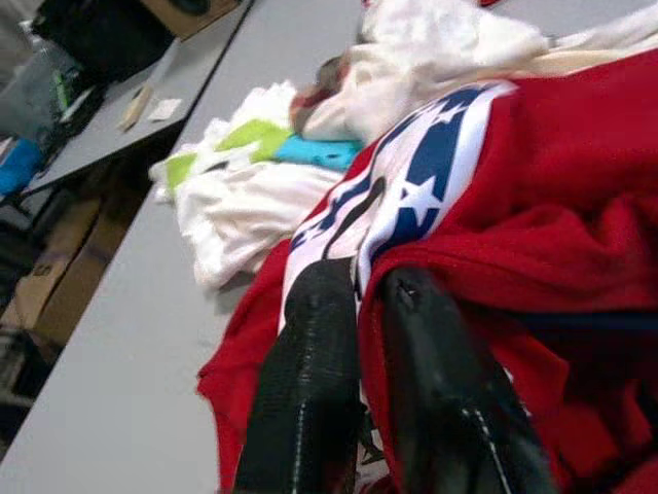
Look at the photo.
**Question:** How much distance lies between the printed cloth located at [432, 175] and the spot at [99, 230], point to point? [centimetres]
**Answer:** 130.6 centimetres

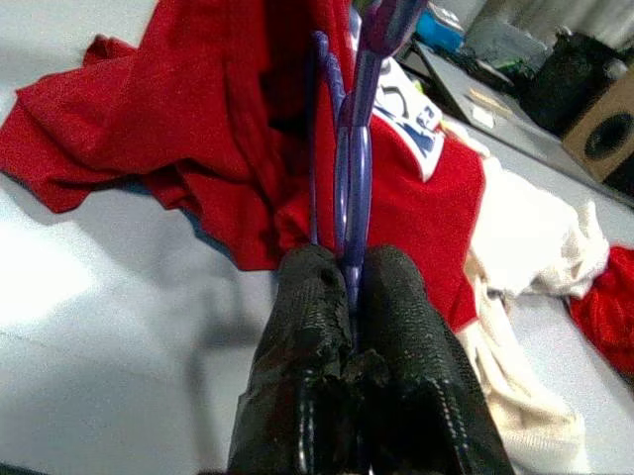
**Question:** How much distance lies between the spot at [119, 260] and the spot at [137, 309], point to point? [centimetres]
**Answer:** 2.9 centimetres

